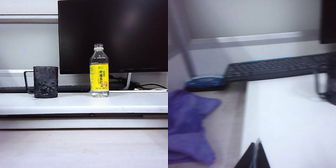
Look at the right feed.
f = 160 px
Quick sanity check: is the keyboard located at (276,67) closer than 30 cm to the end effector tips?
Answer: no
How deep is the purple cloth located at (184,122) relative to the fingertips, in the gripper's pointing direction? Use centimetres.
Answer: 19.5 cm
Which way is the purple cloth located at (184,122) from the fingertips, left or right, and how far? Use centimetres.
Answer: left by 18.3 cm
